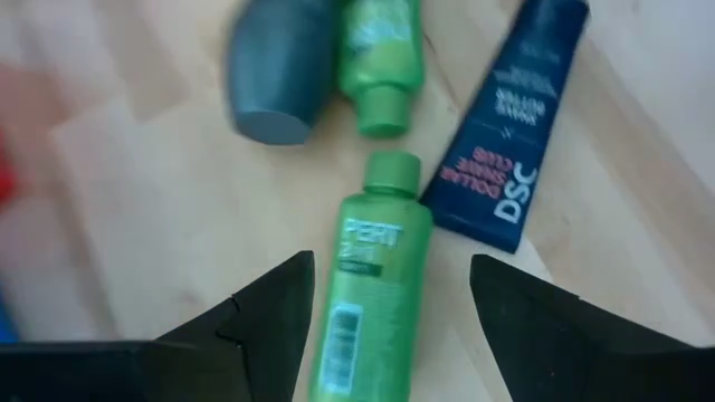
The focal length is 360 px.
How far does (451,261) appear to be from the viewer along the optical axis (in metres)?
0.17

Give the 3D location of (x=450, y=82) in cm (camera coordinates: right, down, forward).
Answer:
(4.7, -6.4, 18.9)

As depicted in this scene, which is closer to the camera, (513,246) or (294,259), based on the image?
(294,259)

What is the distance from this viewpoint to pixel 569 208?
173 millimetres

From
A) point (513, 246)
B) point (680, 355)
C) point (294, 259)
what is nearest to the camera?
point (680, 355)

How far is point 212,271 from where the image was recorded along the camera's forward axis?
0.18 m

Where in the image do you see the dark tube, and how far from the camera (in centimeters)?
[508, 134], 17.1 centimeters

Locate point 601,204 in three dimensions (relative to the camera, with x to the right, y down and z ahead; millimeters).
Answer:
(116, 0, 172)

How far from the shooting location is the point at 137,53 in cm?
20.9

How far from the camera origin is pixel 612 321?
0.07 meters

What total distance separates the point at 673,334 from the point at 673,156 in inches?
3.32

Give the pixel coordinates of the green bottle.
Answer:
[372,292]

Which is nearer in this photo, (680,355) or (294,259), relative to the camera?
(680,355)

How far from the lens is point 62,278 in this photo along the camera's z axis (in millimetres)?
184

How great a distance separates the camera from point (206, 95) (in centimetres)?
20.3

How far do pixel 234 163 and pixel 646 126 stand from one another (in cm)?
21.3

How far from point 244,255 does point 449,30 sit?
16.2cm

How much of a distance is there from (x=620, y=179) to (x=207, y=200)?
209mm

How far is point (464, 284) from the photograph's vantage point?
167 mm
